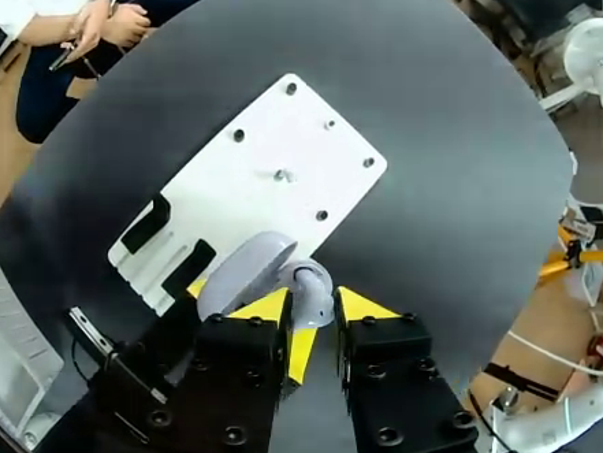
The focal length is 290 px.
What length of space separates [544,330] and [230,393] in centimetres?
212.2

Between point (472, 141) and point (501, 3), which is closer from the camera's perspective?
point (472, 141)

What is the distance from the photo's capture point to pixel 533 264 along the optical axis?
371 mm

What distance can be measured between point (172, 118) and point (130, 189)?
0.304ft

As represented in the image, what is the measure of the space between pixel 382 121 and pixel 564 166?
1.436 ft

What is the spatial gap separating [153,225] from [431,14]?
20.13 inches

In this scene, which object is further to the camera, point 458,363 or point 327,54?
point 458,363

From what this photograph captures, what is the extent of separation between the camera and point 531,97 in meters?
0.39

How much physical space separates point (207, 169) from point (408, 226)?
23.6 centimetres

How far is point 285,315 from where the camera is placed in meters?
0.10

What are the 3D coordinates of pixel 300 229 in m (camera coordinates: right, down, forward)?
(-0.001, 0.003, 0.301)

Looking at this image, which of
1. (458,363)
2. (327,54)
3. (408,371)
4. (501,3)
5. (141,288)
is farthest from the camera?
(501,3)

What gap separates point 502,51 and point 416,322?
6.903 ft

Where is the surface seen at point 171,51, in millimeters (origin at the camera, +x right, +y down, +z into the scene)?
(-168, -210, 286)

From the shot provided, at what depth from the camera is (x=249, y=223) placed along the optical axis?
29.3 centimetres

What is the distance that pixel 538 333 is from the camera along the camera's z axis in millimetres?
1291

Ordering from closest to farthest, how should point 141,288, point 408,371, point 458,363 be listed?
point 408,371
point 141,288
point 458,363

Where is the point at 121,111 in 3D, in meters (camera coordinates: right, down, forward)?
(-0.219, -0.127, 0.277)

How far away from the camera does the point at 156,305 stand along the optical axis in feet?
0.90

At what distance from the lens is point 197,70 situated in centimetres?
29.2

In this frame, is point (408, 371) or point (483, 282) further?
point (483, 282)

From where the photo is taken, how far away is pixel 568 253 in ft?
2.23

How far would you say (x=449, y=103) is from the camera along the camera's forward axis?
0.35 m
